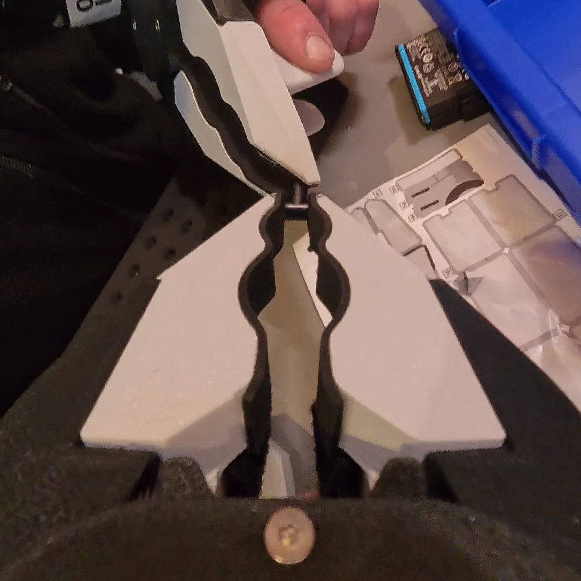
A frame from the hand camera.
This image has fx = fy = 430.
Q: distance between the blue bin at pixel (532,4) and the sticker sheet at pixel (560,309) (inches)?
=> About 7.2 inches.
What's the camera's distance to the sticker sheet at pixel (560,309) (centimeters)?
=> About 18.7 centimeters.
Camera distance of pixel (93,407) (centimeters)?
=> About 7.1 centimeters.
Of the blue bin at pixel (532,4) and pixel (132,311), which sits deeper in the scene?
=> The blue bin at pixel (532,4).
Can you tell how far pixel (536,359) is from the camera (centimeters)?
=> About 18.6 centimeters.
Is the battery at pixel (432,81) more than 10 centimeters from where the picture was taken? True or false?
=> True.
